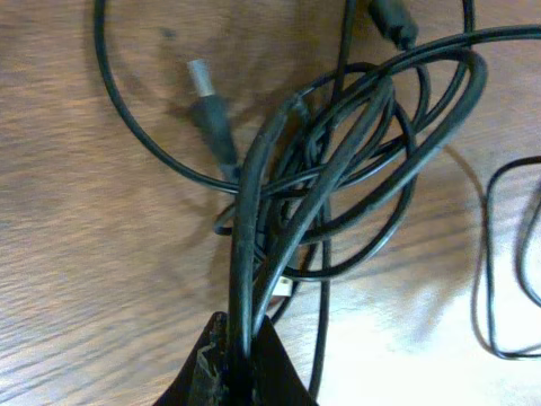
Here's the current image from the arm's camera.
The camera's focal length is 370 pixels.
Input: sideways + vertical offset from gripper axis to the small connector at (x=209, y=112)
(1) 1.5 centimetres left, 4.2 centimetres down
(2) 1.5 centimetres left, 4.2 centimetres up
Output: (2)
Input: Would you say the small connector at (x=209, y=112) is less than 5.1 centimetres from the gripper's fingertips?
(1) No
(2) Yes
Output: (1)
